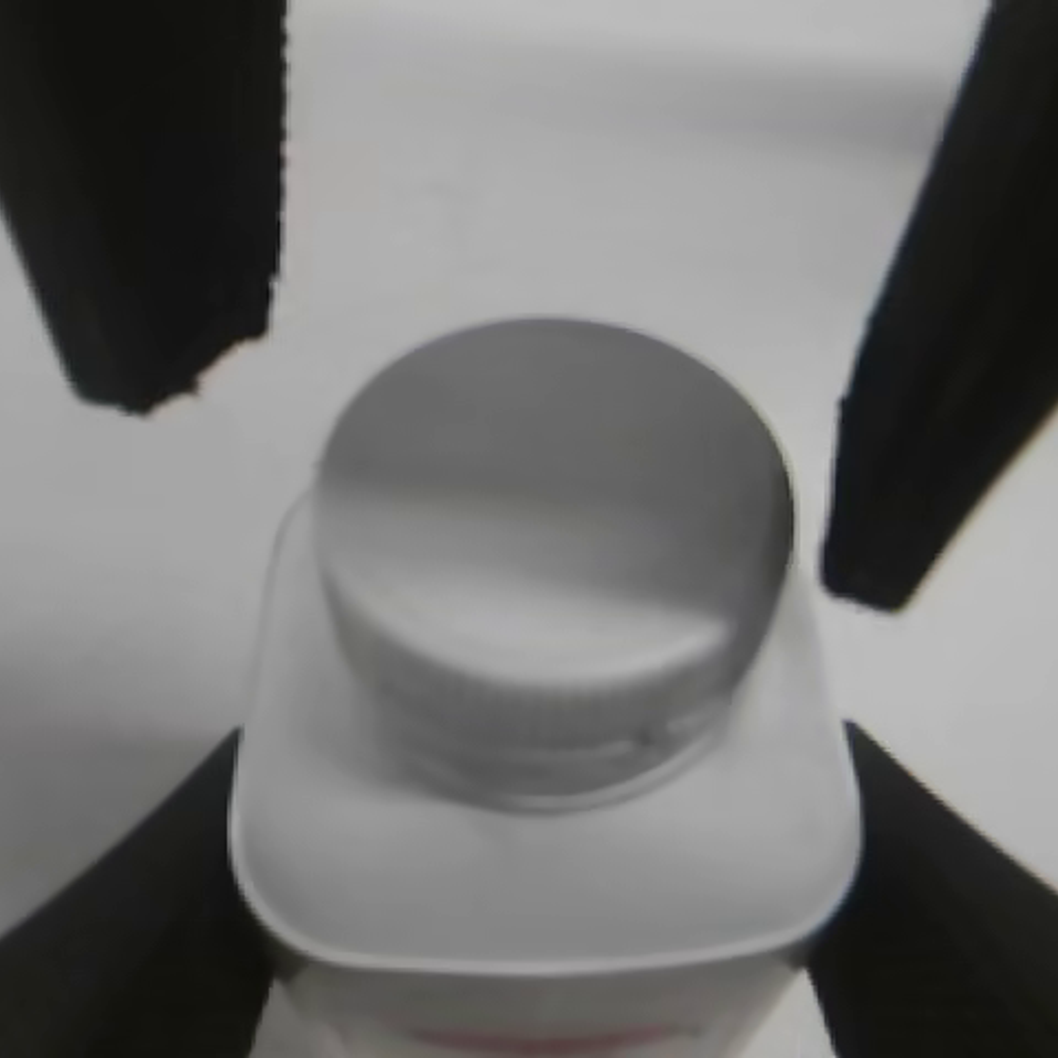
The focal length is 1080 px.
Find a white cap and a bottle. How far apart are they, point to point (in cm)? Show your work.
White cap: pixel (556, 508), depth ~ 8.1 cm
Bottle: pixel (547, 799), depth ~ 8.3 cm
Gap in the image plane ~ 2.2 cm
Depth gap = 8.3 - 8.1 = 0.2 cm
Total distance = sqrt(gap in the image plane**2 + depth gap**2) = sqrt(2.2**2 + 0.2**2) = 2.2 cm
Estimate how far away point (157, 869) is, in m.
0.089
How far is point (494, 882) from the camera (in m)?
0.085
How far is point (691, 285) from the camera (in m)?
0.255
